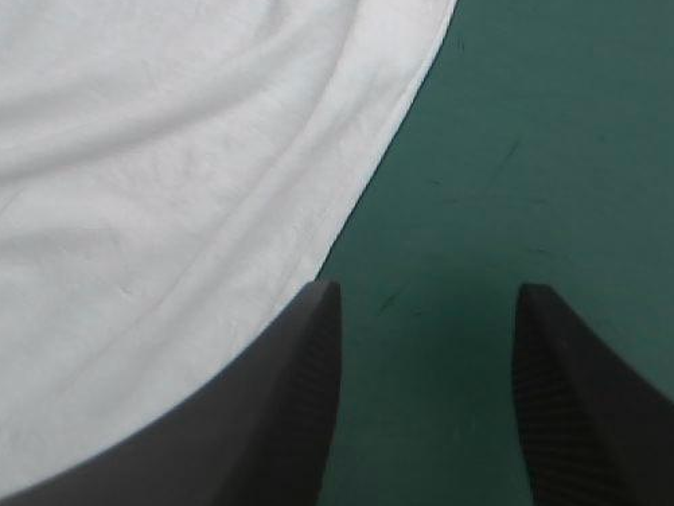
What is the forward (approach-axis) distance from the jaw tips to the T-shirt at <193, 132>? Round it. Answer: Still 0.18 m.
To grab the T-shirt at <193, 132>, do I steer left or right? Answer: I'm going with left.
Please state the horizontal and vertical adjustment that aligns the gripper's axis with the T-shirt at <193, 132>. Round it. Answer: You'd move 0.10 m left and 0.02 m down.
